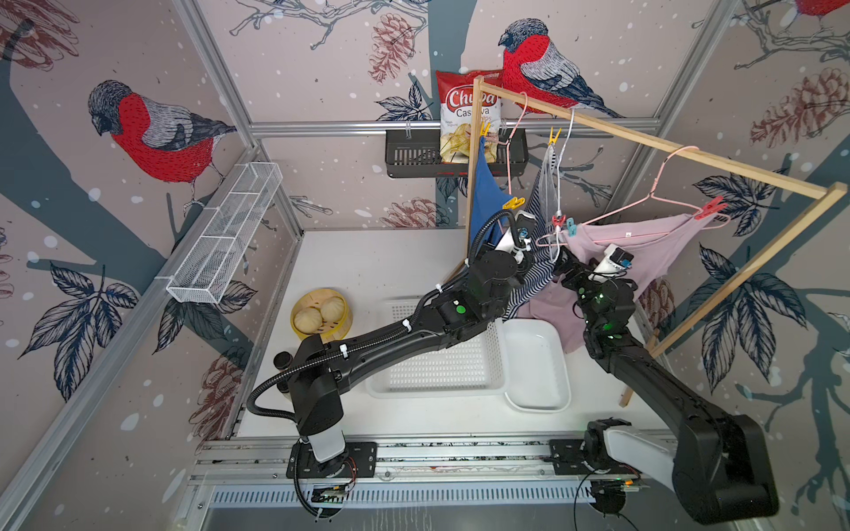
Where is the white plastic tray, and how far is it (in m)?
(534, 375), 0.879 m
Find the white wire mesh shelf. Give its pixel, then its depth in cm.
(202, 276), 70.8 cm
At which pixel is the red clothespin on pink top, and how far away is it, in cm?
(714, 205), 63.9 cm
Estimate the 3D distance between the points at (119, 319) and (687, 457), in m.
0.930
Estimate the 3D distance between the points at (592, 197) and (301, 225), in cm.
112.9
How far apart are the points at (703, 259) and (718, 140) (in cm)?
28.9
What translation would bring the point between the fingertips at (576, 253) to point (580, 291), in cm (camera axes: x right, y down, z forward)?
-3.1, 8.7, -9.0
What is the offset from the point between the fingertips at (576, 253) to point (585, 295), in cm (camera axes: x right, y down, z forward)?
-2.5, 9.4, -10.3
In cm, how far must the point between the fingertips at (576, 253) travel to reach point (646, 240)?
15.2
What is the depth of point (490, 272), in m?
0.484
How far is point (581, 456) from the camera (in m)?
0.748
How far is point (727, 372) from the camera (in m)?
0.769
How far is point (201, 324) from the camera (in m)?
0.776
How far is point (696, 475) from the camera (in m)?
0.413
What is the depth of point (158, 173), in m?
0.672
